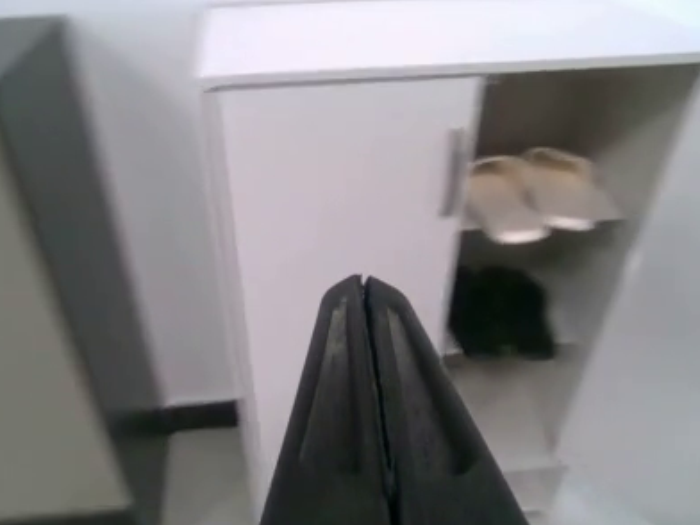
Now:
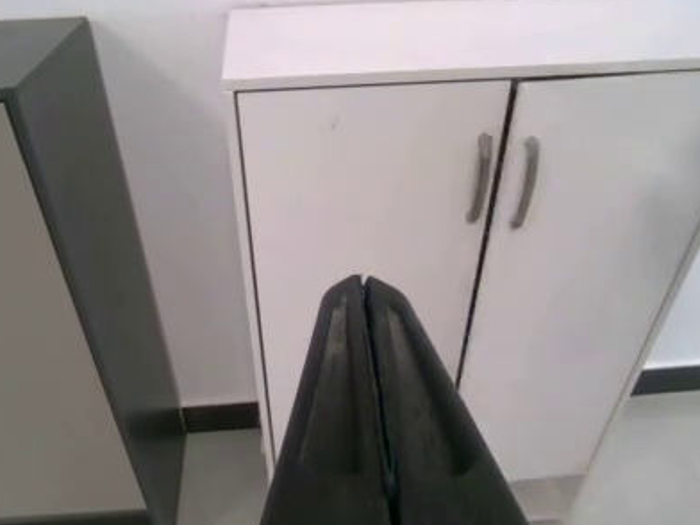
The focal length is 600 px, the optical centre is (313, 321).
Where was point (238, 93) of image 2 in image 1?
[213, 91]
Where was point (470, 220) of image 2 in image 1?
[443, 215]
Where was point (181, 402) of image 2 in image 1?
[162, 401]
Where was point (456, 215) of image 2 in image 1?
[429, 210]
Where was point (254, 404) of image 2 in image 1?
[233, 402]
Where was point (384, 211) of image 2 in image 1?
[360, 206]
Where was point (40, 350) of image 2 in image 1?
[19, 349]
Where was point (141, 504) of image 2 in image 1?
[124, 502]
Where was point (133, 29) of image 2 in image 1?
[109, 28]
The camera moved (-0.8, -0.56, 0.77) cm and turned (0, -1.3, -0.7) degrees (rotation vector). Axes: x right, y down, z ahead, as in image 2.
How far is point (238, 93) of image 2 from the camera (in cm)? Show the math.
Same point in image 1: (213, 91)
Lens distortion: small
Corrected for the turn = (213, 91) rotated by (0, 1.3, 0.7) degrees = (230, 91)
Disparity in x = 230 - 238 = -8 px, too small to triangulate
Estimated depth: about 46.2 cm
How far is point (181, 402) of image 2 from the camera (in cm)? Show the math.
Same point in image 1: (162, 401)
Lens distortion: small
Corrected for the turn = (162, 401) rotated by (0, 1.3, 0.7) degrees = (175, 399)
Disparity in x = 175 - 181 = -6 px, too small to triangulate
Estimated depth: about 104.5 cm
